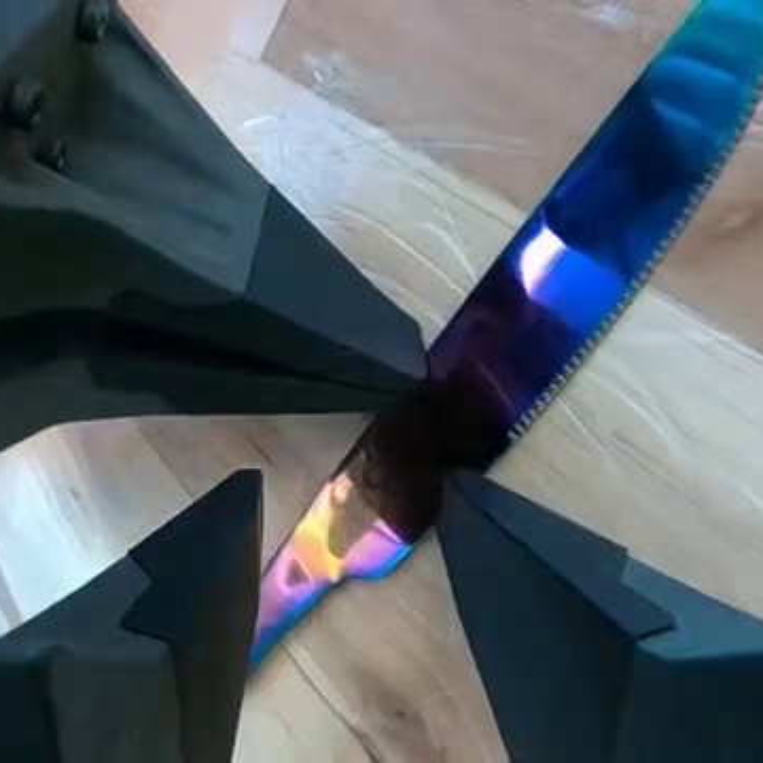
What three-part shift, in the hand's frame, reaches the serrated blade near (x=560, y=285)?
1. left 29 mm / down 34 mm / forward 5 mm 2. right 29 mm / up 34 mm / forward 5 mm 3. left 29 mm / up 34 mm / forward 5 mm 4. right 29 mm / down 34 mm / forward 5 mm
2
